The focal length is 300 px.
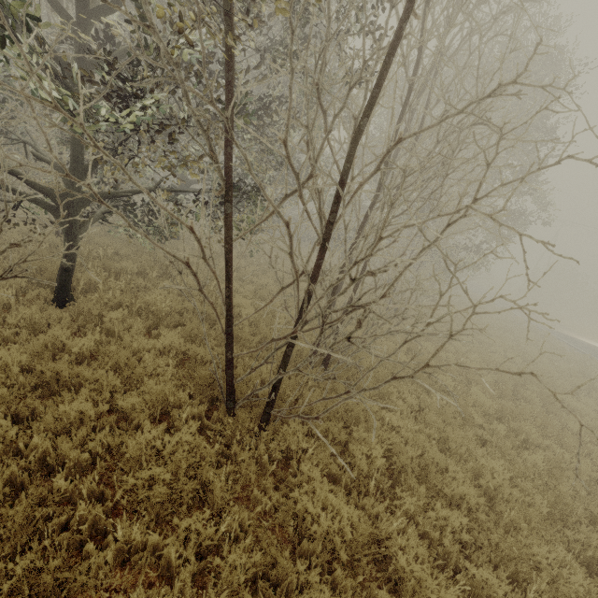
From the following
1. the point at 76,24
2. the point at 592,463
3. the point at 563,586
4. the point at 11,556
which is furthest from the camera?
the point at 592,463

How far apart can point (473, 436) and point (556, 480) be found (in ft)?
5.25

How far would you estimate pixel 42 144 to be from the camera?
999cm

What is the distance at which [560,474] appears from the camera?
6082 millimetres

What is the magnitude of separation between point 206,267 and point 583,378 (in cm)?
1762

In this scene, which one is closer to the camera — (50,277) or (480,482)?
(480,482)

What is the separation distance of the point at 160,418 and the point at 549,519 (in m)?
6.97

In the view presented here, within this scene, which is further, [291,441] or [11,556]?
[291,441]

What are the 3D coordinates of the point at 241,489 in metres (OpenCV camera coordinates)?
(-0.84, 2.77, 4.35)

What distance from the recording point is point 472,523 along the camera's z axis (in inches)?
183

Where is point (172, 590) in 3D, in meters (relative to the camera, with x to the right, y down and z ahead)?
(-1.25, 2.88, 2.95)

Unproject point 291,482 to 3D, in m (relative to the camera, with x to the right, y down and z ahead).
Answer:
(-0.12, 2.75, 4.47)

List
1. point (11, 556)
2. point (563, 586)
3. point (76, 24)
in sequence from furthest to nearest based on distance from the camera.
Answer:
1. point (76, 24)
2. point (563, 586)
3. point (11, 556)

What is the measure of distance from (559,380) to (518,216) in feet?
32.7

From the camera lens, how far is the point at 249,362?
689 cm

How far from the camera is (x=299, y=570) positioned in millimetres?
3209

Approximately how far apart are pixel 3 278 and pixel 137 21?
2.67m

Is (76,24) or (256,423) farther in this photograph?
(76,24)

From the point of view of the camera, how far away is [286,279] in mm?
14812

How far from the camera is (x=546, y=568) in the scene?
172 inches

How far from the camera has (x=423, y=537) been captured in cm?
438

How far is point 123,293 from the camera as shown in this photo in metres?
8.06

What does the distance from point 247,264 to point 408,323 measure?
8230 millimetres
